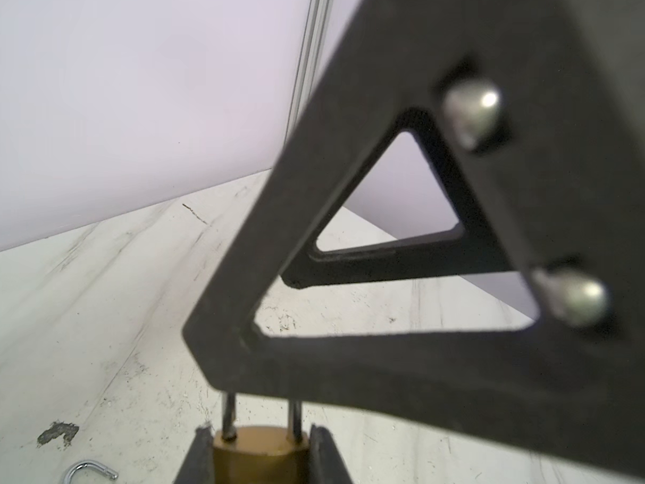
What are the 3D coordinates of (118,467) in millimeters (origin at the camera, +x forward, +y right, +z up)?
(280, -175, -180)

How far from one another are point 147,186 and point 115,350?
0.311 metres

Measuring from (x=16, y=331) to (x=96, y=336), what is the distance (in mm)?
83

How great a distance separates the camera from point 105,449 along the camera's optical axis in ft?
0.938

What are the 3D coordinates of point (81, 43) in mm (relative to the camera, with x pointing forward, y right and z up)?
(410, -303, 234)

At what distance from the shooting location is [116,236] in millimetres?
497

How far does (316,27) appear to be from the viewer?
72.2 centimetres

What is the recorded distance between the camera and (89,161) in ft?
1.590

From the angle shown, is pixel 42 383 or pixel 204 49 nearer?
pixel 42 383

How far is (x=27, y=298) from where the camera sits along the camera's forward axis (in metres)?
0.374

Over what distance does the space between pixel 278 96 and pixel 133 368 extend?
587 mm

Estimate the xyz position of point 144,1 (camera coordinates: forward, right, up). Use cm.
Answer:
(45.3, -24.0, 30.2)

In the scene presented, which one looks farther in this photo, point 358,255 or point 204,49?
point 204,49

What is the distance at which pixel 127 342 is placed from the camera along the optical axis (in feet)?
1.218

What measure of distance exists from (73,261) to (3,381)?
0.172m

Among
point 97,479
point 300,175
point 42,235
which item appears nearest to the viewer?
point 300,175

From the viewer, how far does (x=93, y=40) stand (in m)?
0.422

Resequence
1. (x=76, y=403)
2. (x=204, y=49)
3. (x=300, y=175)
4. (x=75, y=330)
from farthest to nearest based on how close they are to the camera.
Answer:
(x=204, y=49), (x=75, y=330), (x=76, y=403), (x=300, y=175)

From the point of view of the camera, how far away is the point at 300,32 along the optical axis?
722 mm

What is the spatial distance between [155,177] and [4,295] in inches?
11.36

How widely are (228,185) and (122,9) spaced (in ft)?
1.074

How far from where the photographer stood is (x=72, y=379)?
12.65 inches

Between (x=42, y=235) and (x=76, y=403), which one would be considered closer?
(x=76, y=403)
